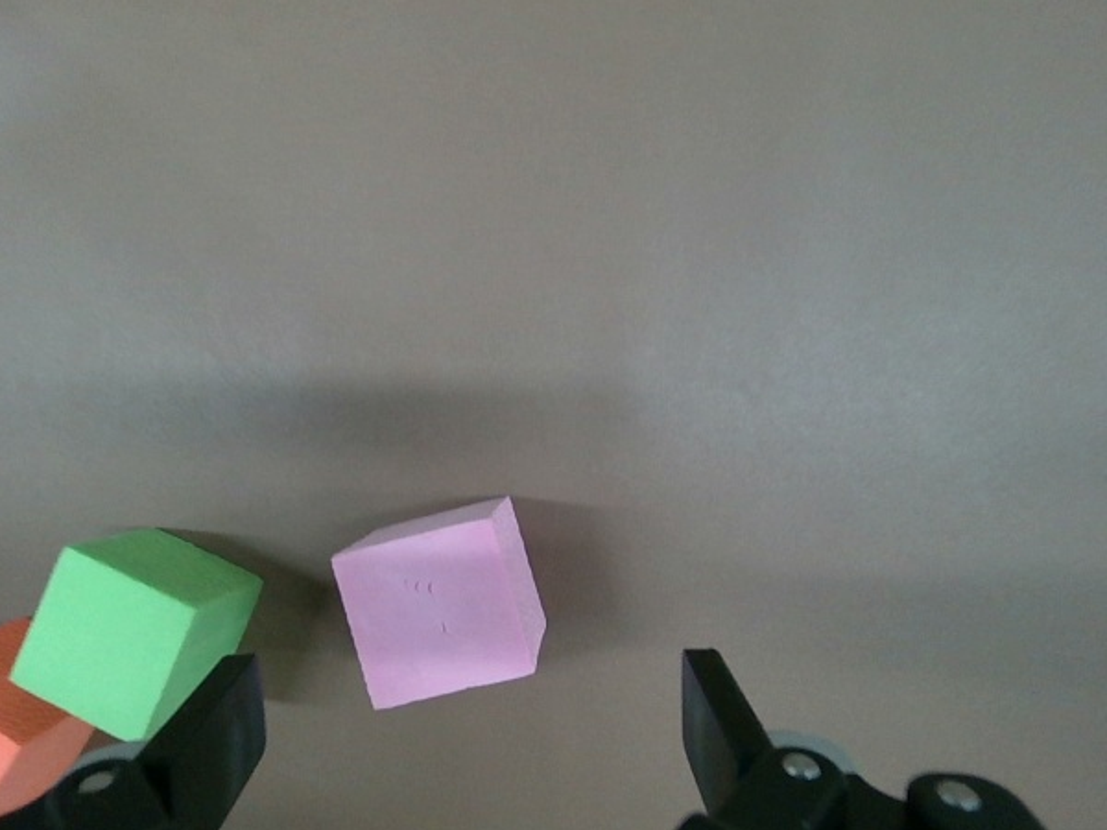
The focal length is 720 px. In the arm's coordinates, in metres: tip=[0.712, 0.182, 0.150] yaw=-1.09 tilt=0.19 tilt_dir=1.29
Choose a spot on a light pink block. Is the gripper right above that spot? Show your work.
Light pink block: at (440, 600)
Where the gripper would land: (540, 540)
Error right in the image ≈ -0.031 m
Error up in the image ≈ -0.011 m
Image right, in the arm's axes = (cos(yaw), sin(yaw)) = (cos(-1.09), sin(-1.09)) = (0.462, -0.887)
Image up, in the arm's axes = (-sin(yaw), cos(yaw)) = (0.887, 0.462)
Move = error right · image right + error up · image up = -0.031 · (0.462, -0.887) + (-0.011) · (0.887, 0.462) = (-0.024, 0.022) m
Goal = tip + move = (0.712, 0.182) + (-0.024, 0.022) = (0.688, 0.204) m
Distance to move = √((-0.024)² + 0.022²) = 0.033 m
Lined up (within 0.02 m)? 0.033 ≥ 0.02, so no
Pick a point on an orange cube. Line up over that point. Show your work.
Orange cube: at (2, 744)
Where the gripper would land: (540, 540)
Error right in the image ≈ -0.208 m
Error up in the image ≈ -0.072 m
Image right, in the arm's axes = (cos(yaw), sin(yaw)) = (cos(-1.09), sin(-1.09)) = (0.462, -0.887)
Image up, in the arm's axes = (-sin(yaw), cos(yaw)) = (0.887, 0.462)
Move = error right · image right + error up · image up = -0.208 · (0.462, -0.887) + (-0.072) · (0.887, 0.462) = (-0.160, 0.151) m
Goal = tip + move = (0.712, 0.182) + (-0.160, 0.151) = (0.552, 0.333) m
Distance to move = √((-0.160)² + 0.151²) = 0.220 m
Lined up before the move (within 0.02 m)? 0.220 ≥ 0.02, so no
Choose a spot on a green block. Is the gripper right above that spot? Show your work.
Green block: at (141, 611)
Where the gripper would land: (540, 540)
Error right in the image ≈ -0.149 m
Error up in the image ≈ -0.018 m
Image right, in the arm's axes = (cos(yaw), sin(yaw)) = (cos(-1.09), sin(-1.09)) = (0.462, -0.887)
Image up, in the arm's axes = (-sin(yaw), cos(yaw)) = (0.887, 0.462)
Move = error right · image right + error up · image up = -0.149 · (0.462, -0.887) + (-0.018) · (0.887, 0.462) = (-0.085, 0.124) m
Goal = tip + move = (0.712, 0.182) + (-0.085, 0.124) = (0.627, 0.306) m
Distance to move = √((-0.085)² + 0.124²) = 0.150 m
Lined up (within 0.02 m)? 0.150 ≥ 0.02, so no
